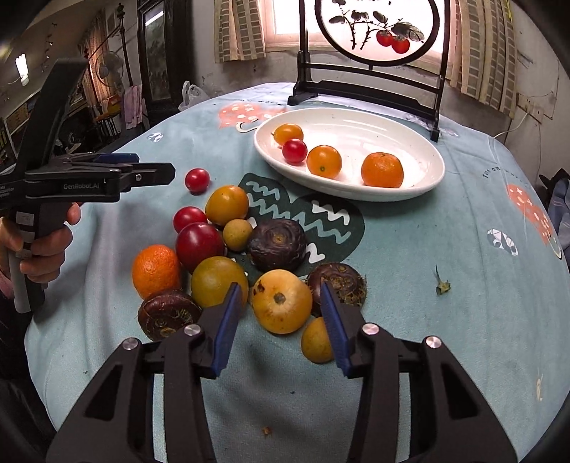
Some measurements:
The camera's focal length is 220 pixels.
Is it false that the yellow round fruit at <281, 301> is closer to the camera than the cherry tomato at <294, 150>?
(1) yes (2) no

2

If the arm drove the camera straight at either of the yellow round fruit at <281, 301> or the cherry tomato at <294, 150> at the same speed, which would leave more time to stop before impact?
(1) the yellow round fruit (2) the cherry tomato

2

